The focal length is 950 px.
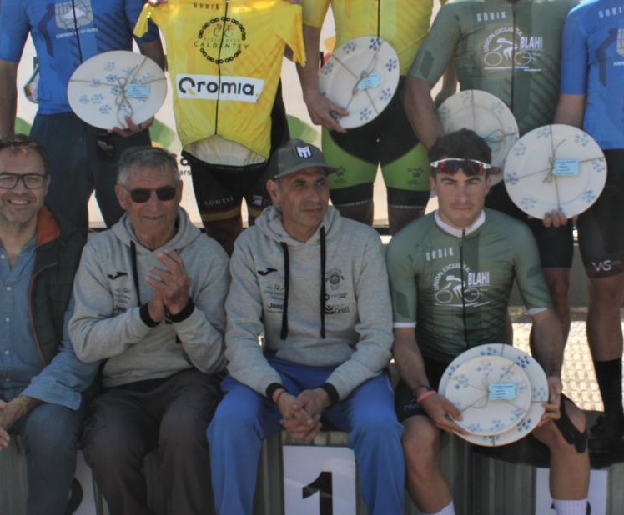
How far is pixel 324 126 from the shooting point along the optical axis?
3.89 meters

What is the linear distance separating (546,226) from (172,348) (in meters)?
1.47

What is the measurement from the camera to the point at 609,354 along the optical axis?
3.64 meters

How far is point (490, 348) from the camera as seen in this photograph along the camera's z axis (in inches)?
123

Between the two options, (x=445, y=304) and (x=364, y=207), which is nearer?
(x=445, y=304)

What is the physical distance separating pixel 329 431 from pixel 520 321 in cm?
335

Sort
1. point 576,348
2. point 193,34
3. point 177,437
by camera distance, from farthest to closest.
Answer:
point 576,348, point 193,34, point 177,437

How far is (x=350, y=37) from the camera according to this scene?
397 cm

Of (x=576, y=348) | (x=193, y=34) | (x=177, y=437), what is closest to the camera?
(x=177, y=437)

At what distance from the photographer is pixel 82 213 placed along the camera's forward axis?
430 cm

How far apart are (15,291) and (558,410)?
6.30 ft

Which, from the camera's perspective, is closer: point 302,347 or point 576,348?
point 302,347

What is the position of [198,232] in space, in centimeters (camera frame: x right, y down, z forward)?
(-41, -9, 346)

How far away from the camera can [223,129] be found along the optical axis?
12.5ft

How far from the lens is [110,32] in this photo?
13.4 ft

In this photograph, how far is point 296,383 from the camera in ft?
10.9

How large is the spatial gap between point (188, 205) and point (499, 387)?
3565 millimetres

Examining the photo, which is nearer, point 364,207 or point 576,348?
point 364,207

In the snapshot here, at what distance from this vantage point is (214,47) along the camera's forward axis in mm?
3797

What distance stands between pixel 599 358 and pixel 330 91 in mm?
1513

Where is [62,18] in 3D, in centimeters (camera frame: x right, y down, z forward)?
(-107, -102, 404)

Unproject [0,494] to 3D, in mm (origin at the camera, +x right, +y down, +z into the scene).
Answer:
(-1252, 953, 3878)

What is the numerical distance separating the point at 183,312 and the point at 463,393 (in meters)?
0.97
